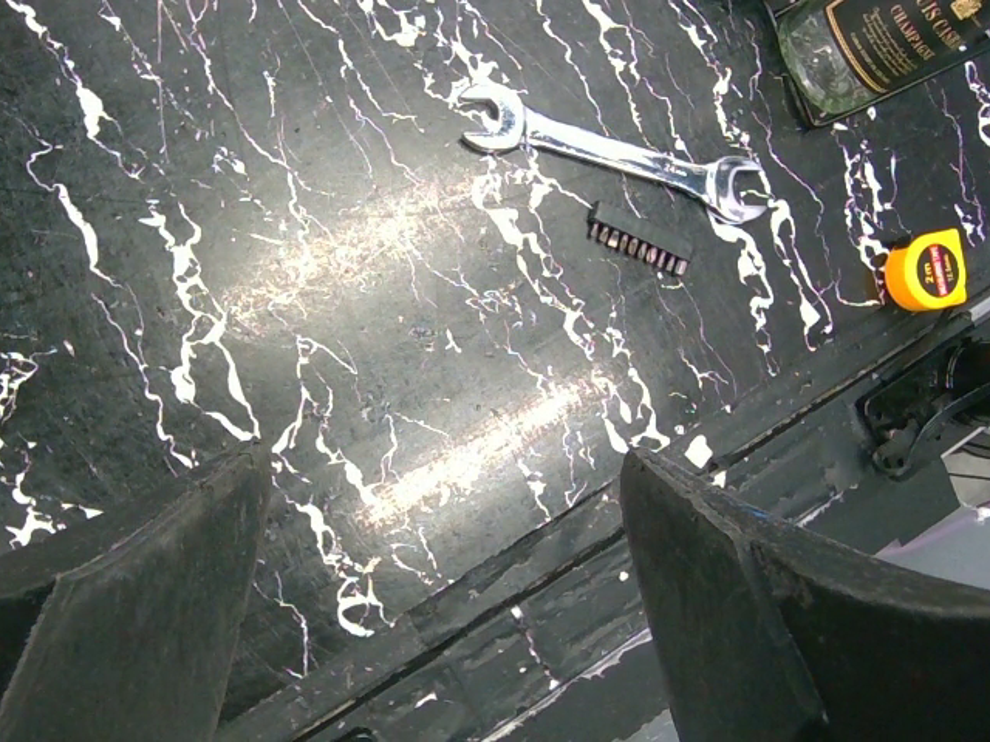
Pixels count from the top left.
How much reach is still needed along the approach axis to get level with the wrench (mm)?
Around 317 millimetres.
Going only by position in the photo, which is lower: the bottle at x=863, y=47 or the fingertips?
The fingertips.
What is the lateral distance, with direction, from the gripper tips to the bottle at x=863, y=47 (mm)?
Right 262 millimetres.
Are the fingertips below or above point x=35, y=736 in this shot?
Above.
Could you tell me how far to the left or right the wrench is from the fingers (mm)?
Right 46 millimetres.
